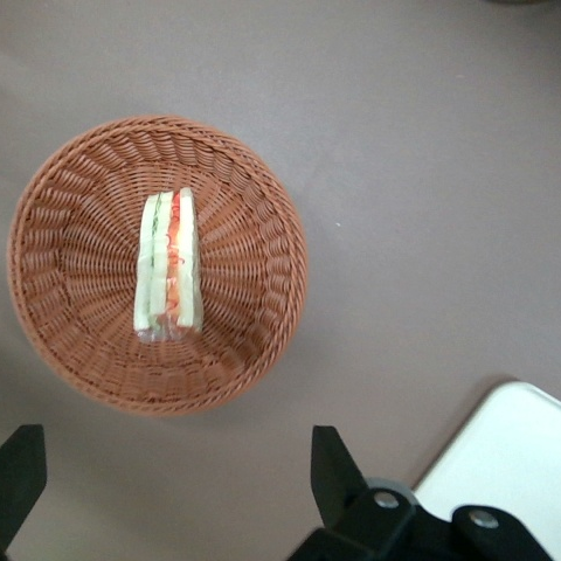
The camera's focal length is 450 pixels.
How far are the gripper fingertips from the sandwich?
Answer:
Approximately 24.0 cm.
Which way to the basket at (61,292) from the tool tip, left or right?
Answer:
Left.
Approach-axis distance from fingertips to the basket, please.
Answer:
Approximately 32.9 cm.
